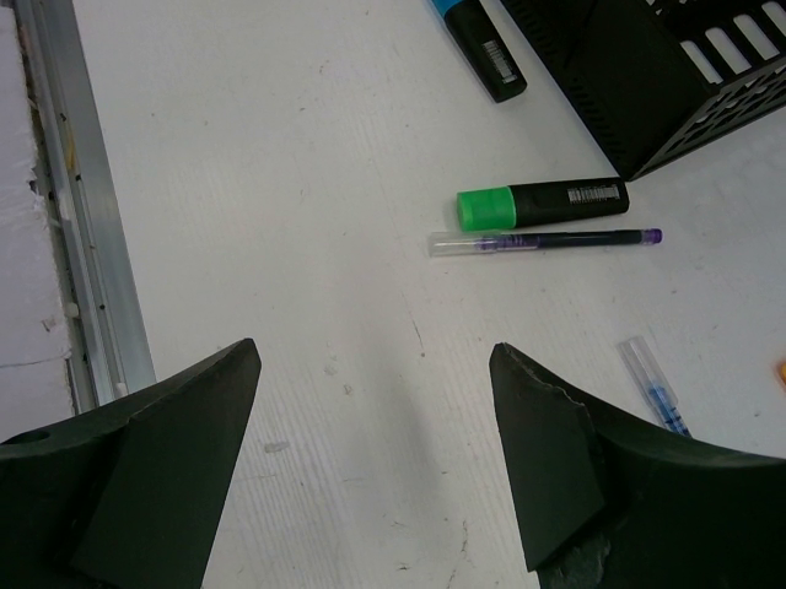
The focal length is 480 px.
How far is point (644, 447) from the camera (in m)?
0.072
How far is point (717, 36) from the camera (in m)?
0.332
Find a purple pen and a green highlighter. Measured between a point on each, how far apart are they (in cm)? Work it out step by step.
Purple pen: pixel (443, 244), depth ≈ 29.6 cm
Green highlighter: pixel (525, 205), depth ≈ 29.0 cm
Difference across the image ≈ 5.4 cm
Depth difference = 29.6 − 29.0 = 0.6 cm
Total distance = √(difference across the image² + depth difference²) = √(5.4² + 0.6²) = 5.4 cm
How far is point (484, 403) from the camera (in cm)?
27.7
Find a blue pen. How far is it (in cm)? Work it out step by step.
Position in the image: (473, 31)
Opposite edges: (464, 54), (498, 34)
Span in pixels = √((498 − 464)² + (54 − 34)²) = 39 px
Real span ≈ 2.5 cm
Depth = focal length × real span / span in pixels = 480 × 2.5 / 39 = 30.8 cm
